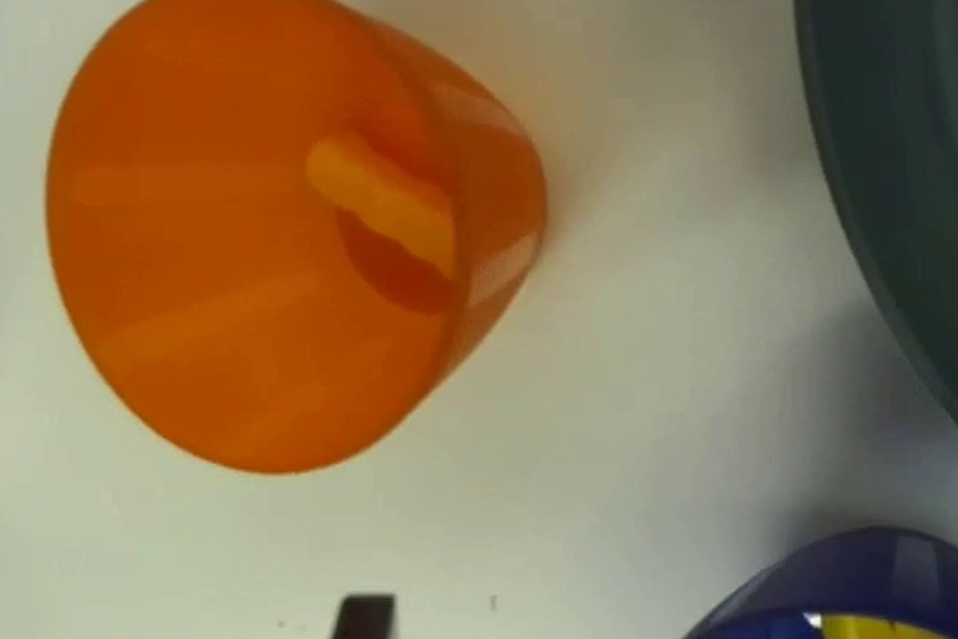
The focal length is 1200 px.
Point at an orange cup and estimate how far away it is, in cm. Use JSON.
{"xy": [265, 234], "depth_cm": 25.1}
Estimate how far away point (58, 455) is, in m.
0.324
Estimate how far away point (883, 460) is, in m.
0.243
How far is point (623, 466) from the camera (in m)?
0.264
